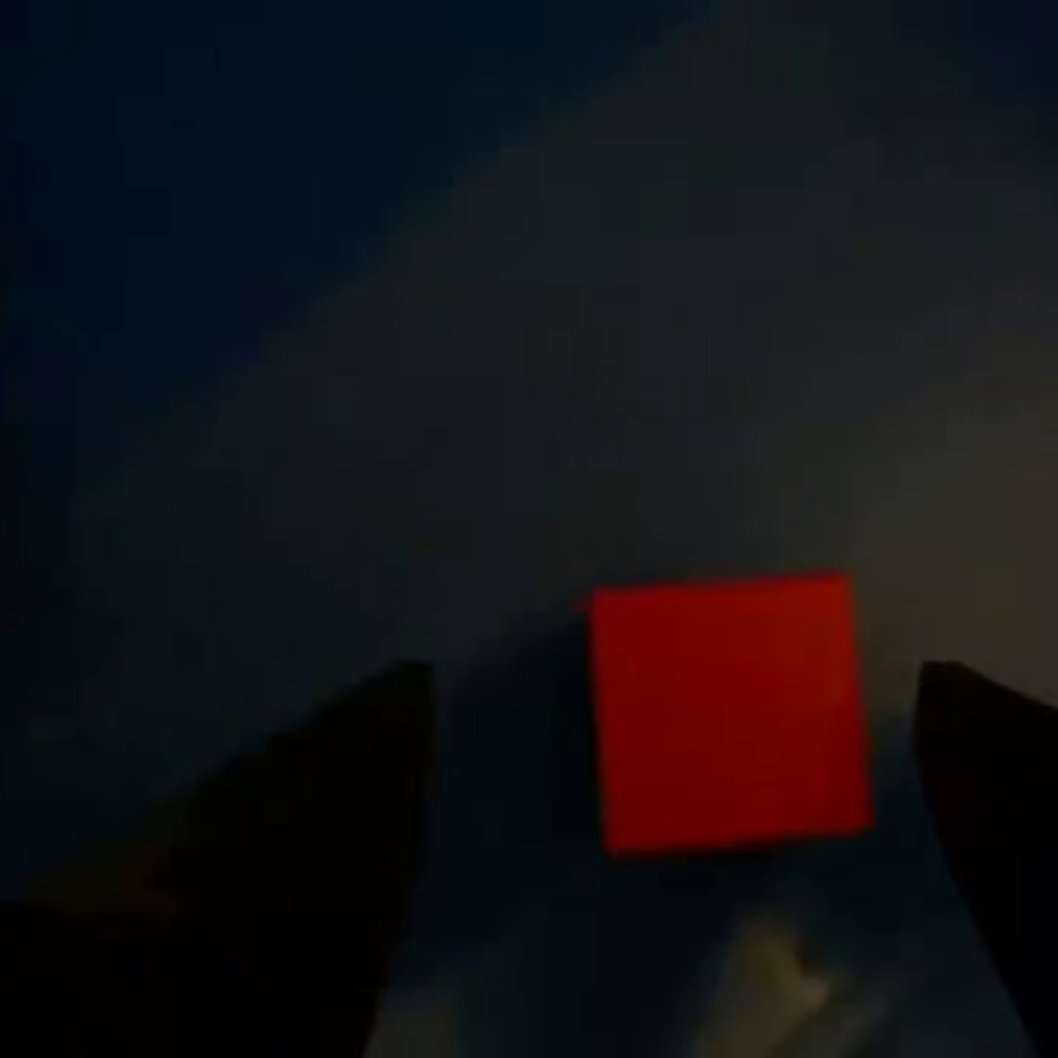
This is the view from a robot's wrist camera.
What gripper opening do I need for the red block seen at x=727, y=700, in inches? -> Probably around 1.1 inches.
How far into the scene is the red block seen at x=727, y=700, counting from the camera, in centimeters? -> It's about 10.2 centimeters away.
